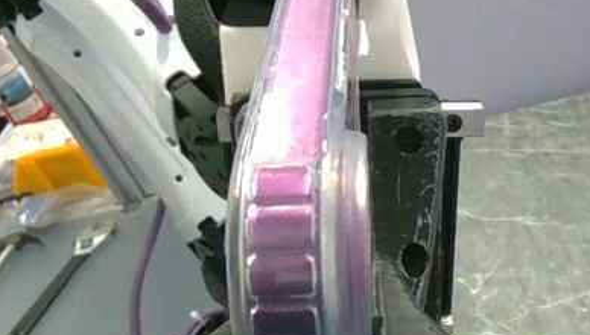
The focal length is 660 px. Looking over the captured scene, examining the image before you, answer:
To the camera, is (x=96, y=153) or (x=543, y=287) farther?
(x=96, y=153)

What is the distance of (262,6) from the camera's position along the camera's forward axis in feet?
0.598

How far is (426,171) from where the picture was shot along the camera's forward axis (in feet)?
0.583

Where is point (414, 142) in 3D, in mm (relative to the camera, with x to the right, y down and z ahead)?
(33, -7, 177)

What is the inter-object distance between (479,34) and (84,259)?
0.523 meters

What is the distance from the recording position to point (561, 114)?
693 millimetres

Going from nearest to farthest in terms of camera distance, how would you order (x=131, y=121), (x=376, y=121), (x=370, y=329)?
1. (x=370, y=329)
2. (x=376, y=121)
3. (x=131, y=121)

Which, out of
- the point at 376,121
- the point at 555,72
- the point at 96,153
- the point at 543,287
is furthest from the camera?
the point at 96,153

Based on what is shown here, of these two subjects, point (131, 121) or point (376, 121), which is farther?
point (131, 121)

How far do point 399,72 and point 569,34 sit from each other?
22.77 inches

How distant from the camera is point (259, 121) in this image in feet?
0.247

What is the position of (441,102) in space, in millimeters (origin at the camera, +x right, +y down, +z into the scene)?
(45, -20, 197)

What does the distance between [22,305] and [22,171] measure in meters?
0.220

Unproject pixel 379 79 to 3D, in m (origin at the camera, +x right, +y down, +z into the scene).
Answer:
(0.026, -0.026, 0.197)

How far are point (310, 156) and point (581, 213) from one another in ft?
1.848

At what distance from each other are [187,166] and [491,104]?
42.0 centimetres

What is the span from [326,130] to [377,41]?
0.126 m

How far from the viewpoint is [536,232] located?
57.5 cm

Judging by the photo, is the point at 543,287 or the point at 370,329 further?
the point at 543,287

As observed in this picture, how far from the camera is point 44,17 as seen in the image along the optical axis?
0.460m

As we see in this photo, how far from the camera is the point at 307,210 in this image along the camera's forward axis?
0.215ft

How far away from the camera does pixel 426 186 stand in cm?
17.8

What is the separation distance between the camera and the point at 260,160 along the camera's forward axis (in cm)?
7.0
